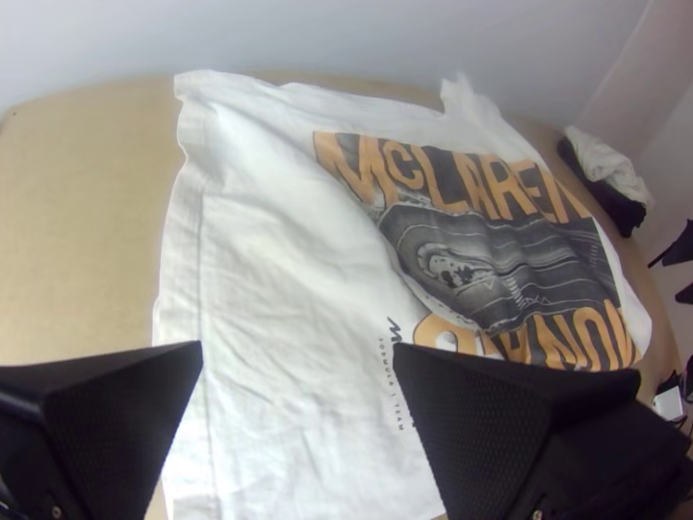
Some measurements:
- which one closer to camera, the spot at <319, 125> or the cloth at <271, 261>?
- The cloth at <271, 261>.
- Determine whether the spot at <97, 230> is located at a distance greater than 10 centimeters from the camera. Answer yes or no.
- Yes.
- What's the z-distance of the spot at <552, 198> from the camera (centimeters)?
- 42.2 centimeters.
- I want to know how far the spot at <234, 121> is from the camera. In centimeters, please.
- 30.4 centimeters.
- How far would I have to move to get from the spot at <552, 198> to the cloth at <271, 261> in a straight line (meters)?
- 0.417 meters.
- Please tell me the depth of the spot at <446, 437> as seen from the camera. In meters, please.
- 0.077 meters.
